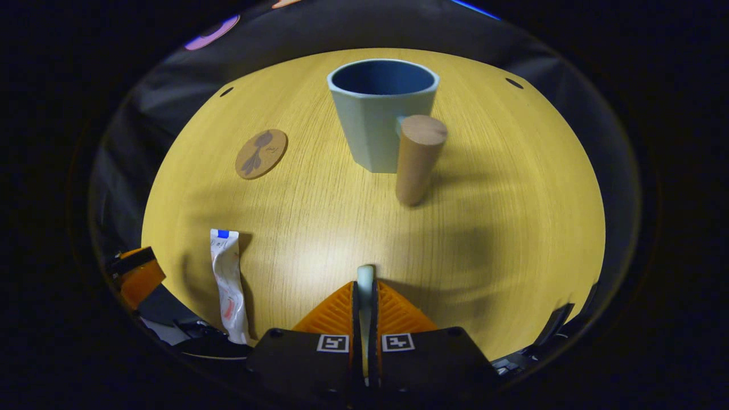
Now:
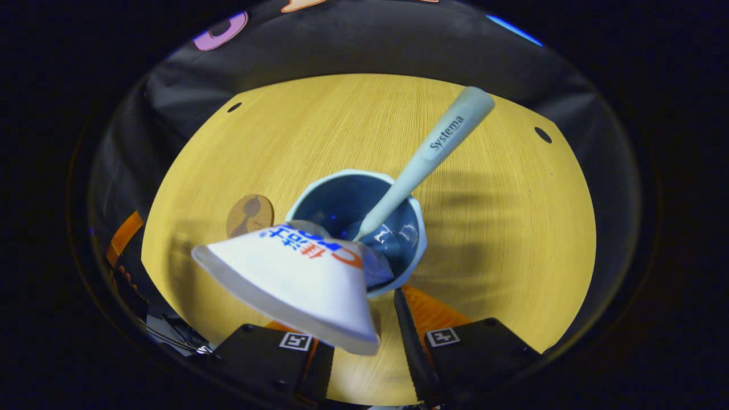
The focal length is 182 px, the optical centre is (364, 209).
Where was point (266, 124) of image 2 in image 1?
[266, 92]
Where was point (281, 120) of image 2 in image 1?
[280, 86]
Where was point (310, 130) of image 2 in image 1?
[311, 87]
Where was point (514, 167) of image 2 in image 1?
[491, 100]
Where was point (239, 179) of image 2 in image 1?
[247, 131]
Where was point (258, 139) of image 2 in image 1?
[262, 102]
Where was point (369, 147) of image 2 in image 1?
hidden
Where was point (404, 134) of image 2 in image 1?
hidden
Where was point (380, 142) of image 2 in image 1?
hidden
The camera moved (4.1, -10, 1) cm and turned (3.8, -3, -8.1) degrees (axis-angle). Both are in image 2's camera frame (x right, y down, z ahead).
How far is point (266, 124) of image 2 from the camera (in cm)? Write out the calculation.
In image 1: (266, 92)
Lens distortion: too large to triangulate
Depth ≈ 28.6 cm
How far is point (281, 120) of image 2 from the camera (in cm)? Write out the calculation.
In image 1: (280, 86)
Lens distortion: too large to triangulate
Depth ≈ 28.5 cm
